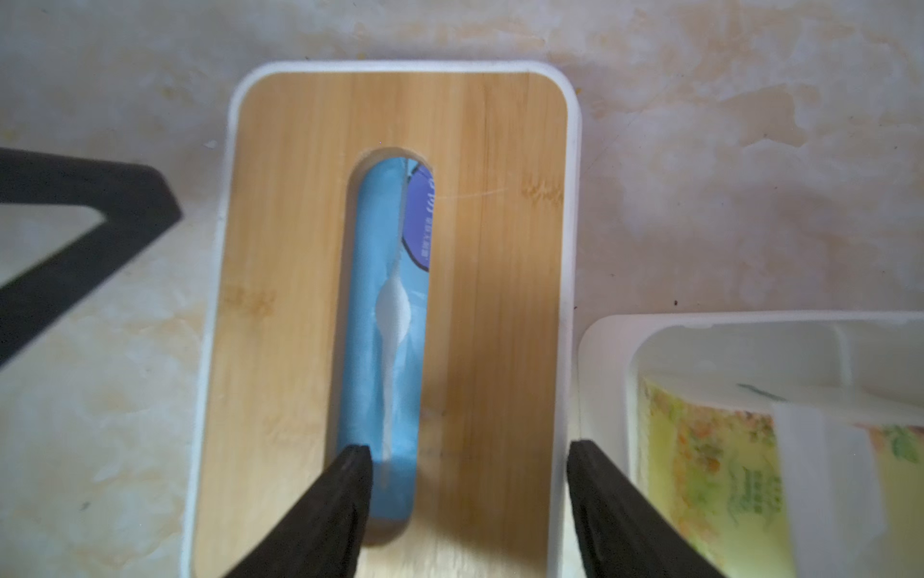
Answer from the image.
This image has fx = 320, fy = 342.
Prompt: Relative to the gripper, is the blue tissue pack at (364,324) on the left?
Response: Yep

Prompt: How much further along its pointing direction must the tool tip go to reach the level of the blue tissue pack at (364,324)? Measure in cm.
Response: Roughly 3.3 cm.

